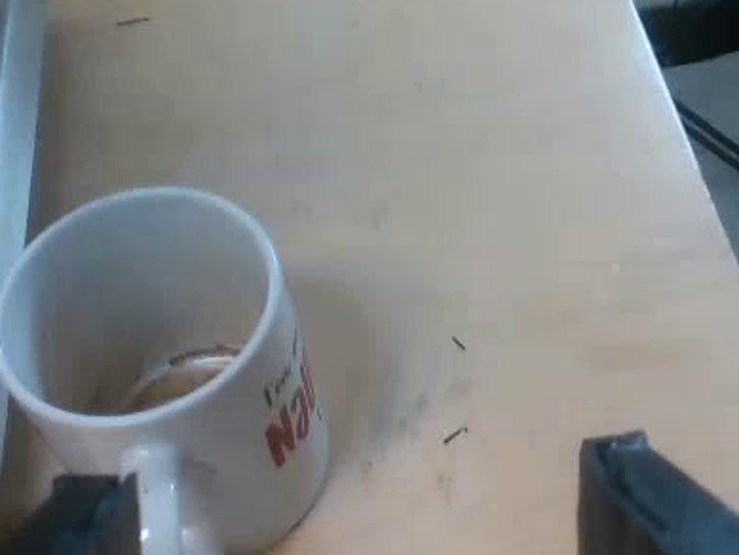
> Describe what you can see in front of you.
A white mug with dark and red lettering stands on the left of a light wood-coloured tabletop, with a little brown residue or liquid in the bottom. A few small dark bits are scattered on the surface, and dark gripper fingertips show at the lower left and lower right. Beyond the table's right edge there are some dark, cable-like lines.
> Less than 1000 mm from the camera: is that where the white mug at <154, 375> is?
Yes.
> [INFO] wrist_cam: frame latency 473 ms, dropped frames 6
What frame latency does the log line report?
473 ms
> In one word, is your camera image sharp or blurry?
Blurry
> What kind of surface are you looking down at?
It's a pale, wood-coloured tabletop with some dark marks and specks on it.
